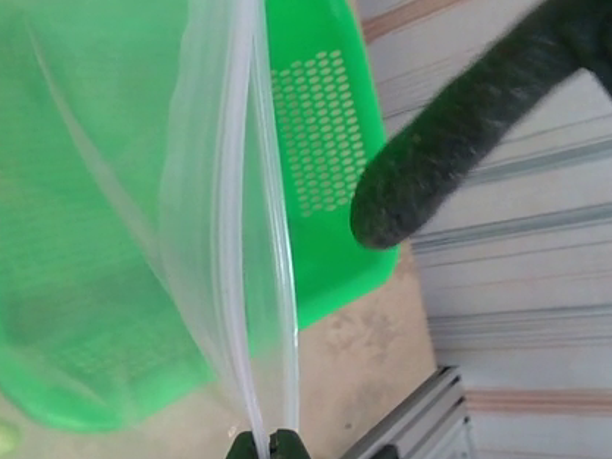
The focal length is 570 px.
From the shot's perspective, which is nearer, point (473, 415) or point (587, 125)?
point (587, 125)

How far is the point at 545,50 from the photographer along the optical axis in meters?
0.193

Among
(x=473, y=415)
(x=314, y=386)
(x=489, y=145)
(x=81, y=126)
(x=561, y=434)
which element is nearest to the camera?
(x=489, y=145)

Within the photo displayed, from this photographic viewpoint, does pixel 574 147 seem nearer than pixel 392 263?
No

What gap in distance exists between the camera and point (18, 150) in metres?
0.277

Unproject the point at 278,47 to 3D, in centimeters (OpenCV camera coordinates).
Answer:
(-2.6, -15.9, 51.0)

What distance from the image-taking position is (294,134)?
1.715 ft

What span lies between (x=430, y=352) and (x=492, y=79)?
1.904 ft

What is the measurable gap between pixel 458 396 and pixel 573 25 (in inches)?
26.85

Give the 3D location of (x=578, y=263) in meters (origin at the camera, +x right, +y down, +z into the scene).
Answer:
(0.319, 0.040, 0.697)

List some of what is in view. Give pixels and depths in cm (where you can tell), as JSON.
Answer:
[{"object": "zipper", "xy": [231, 235]}, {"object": "eggplant", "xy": [454, 118], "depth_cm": 22.1}]

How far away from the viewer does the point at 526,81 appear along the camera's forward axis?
0.661 ft

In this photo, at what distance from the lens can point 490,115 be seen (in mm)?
213

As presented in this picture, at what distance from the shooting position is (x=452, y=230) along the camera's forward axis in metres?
0.774

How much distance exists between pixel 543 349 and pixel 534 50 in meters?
0.619

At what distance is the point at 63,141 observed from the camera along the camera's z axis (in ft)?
0.932

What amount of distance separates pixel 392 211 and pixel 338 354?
0.342m

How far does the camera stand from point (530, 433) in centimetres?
75.9
